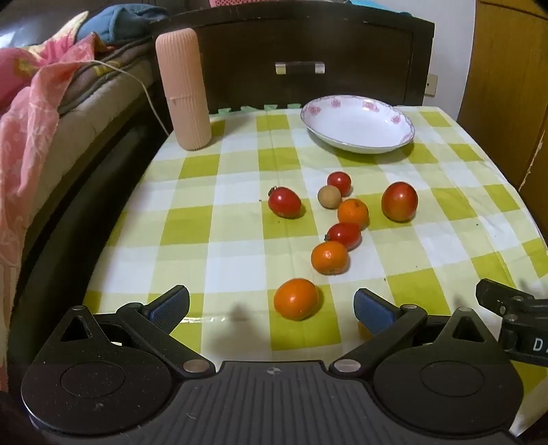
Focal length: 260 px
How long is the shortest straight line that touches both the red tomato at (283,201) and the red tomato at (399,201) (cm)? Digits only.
9.0
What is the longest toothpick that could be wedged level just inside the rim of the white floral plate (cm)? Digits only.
16.8
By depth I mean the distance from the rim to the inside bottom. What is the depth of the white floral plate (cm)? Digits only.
2.9
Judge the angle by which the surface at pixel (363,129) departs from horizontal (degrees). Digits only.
5
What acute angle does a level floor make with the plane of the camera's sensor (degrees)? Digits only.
42
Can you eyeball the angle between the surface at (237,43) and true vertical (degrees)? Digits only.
1
